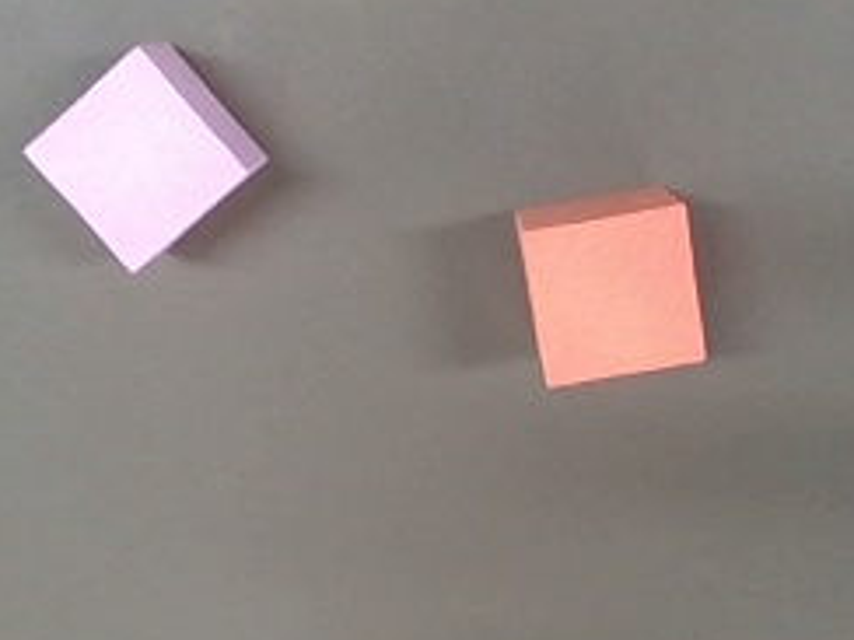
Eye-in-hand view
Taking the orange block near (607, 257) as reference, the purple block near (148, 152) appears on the left side in the photo.
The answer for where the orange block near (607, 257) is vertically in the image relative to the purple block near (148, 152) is down.
